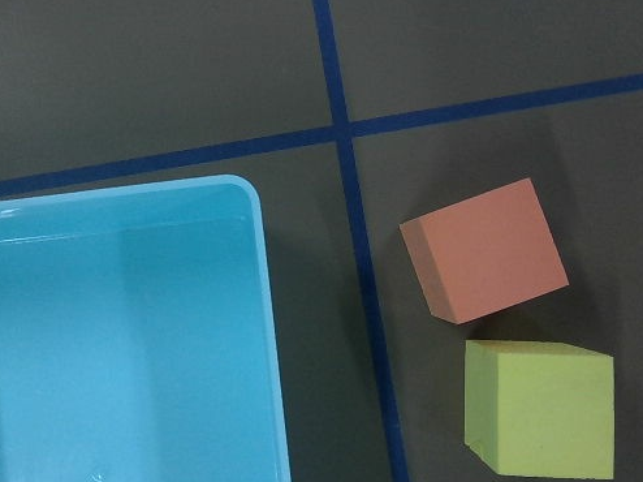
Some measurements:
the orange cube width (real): 3.0 in
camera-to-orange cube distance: 12.7 in
